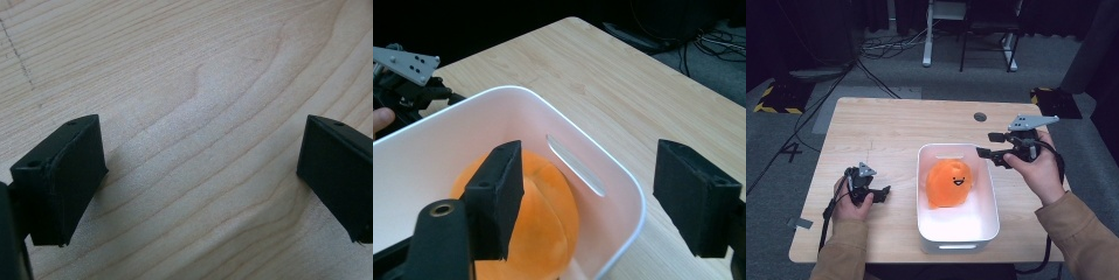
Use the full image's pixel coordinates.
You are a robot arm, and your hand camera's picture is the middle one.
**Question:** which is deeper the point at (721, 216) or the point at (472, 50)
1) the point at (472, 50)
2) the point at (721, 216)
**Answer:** 1)

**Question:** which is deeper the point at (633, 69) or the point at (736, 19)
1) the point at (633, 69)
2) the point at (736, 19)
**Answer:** 2)

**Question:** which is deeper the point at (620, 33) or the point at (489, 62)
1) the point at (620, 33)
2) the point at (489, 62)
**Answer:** 1)

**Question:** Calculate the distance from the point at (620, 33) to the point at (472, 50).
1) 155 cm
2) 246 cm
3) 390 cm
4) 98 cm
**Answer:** 4)

